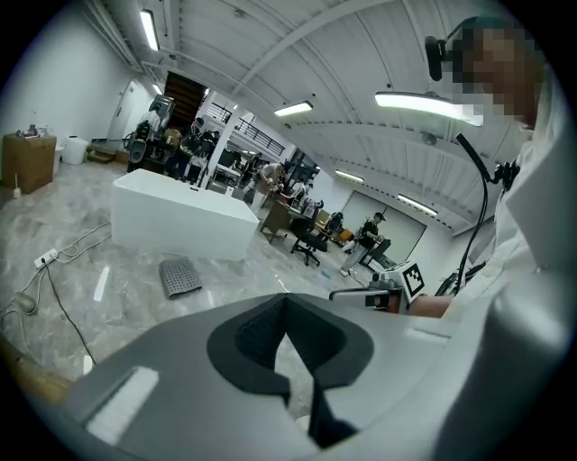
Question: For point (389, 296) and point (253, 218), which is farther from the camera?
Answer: Point (253, 218).

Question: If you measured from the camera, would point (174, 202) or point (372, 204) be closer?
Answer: Point (174, 202).

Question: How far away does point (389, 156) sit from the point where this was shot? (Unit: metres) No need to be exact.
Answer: 2.4 metres.

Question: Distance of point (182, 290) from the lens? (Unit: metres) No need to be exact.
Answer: 0.8 metres.

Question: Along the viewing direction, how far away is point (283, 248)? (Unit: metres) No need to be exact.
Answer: 2.6 metres.

